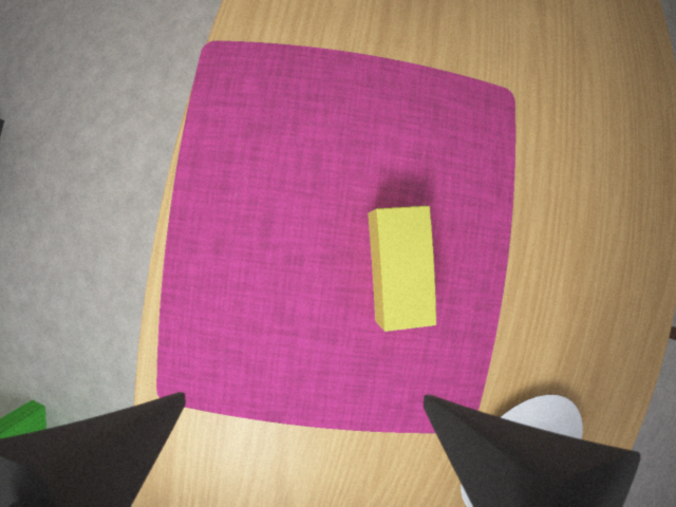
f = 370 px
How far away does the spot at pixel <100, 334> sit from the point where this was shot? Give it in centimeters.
From where the picture was taken, the spot at pixel <100, 334> is about 111.3 centimeters away.
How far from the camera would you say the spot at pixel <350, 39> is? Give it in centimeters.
Seen from the camera, the spot at pixel <350, 39> lies at a depth of 40.2 centimeters.
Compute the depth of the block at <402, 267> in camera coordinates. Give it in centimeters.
The block at <402, 267> sits 36.0 centimeters from the camera.
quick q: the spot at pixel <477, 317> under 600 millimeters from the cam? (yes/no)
Yes.
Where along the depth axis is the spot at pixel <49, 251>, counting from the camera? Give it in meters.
The spot at pixel <49, 251> has a depth from the camera of 1.084 meters.
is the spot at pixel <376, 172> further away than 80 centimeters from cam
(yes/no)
No.
